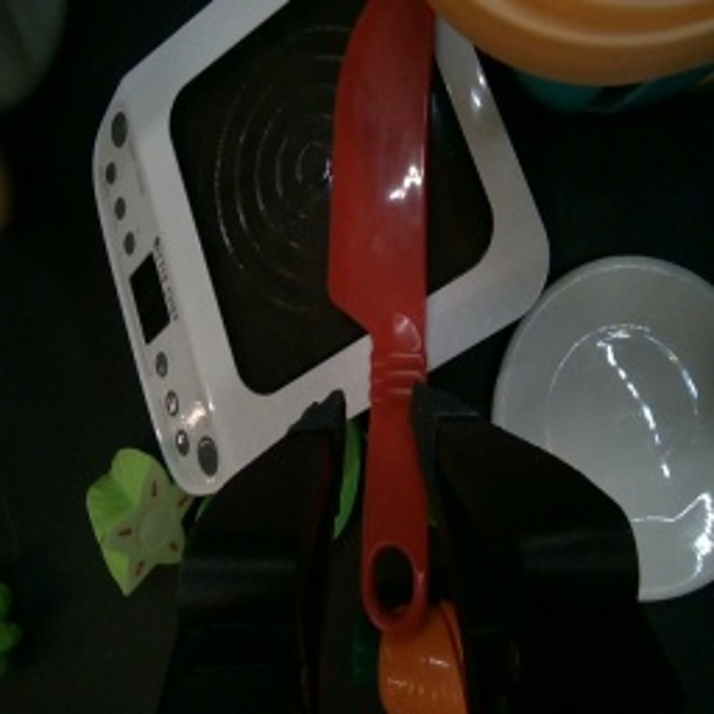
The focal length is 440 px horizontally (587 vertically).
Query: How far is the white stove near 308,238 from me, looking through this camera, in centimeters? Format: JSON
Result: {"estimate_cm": 16.9}
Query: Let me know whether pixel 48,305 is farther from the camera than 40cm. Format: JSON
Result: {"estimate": false}
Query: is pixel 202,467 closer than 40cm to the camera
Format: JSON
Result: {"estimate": true}
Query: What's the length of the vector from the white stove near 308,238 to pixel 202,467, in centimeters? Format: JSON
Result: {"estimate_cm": 8.2}
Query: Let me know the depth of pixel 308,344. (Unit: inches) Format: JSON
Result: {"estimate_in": 6.6}
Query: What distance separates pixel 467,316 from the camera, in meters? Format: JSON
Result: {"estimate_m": 0.153}
